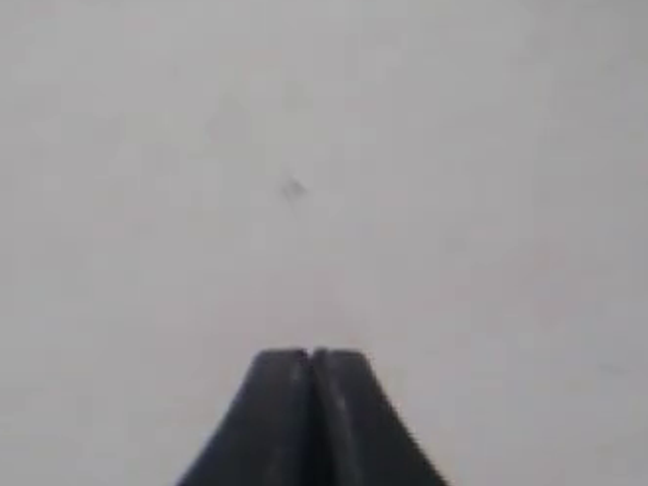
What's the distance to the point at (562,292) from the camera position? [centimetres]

28.0 centimetres

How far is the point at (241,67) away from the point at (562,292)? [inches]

4.8 inches

